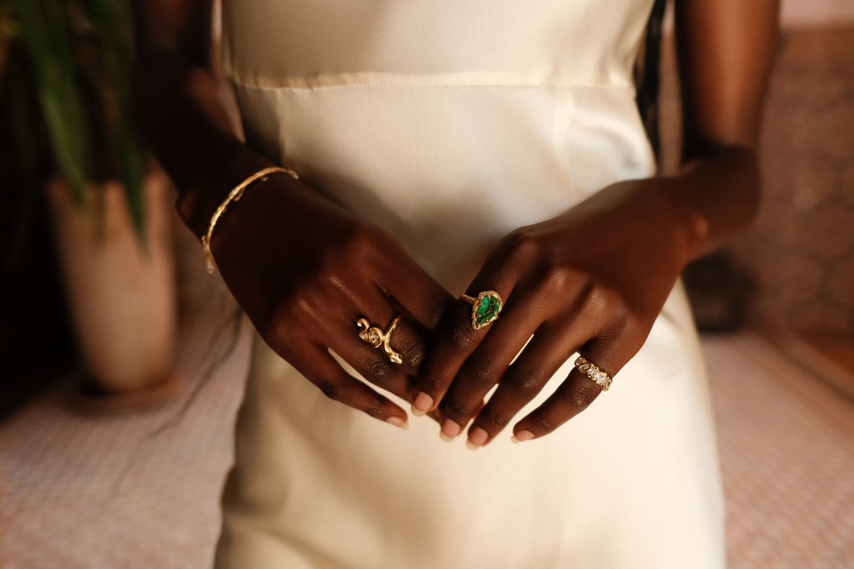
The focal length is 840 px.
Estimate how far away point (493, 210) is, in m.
0.47
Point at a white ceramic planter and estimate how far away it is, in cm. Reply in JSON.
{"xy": [120, 283], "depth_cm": 147.1}
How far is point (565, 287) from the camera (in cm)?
38.5
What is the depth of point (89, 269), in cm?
144.9
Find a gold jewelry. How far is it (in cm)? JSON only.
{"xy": [235, 198], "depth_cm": 43.4}
